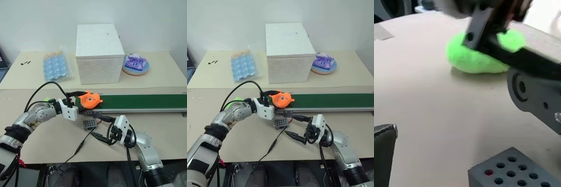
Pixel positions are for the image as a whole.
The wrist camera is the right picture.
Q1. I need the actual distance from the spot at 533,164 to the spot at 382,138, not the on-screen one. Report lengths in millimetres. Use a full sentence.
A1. Taking depth into account, the spot at 533,164 and the spot at 382,138 are 128 mm apart.

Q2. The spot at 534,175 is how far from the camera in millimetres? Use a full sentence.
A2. Judging by eye, the spot at 534,175 is 184 mm from the camera.

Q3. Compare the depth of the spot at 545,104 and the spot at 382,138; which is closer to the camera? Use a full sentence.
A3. In the depth comparison of the spot at 545,104 and the spot at 382,138, the closer one is the spot at 382,138.

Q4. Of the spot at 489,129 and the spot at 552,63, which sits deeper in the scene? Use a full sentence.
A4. Between the spot at 489,129 and the spot at 552,63, the more distant from the lens is the spot at 489,129.

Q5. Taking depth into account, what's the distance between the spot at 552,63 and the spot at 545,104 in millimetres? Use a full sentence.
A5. The distance from the spot at 552,63 to the spot at 545,104 is 33 mm.

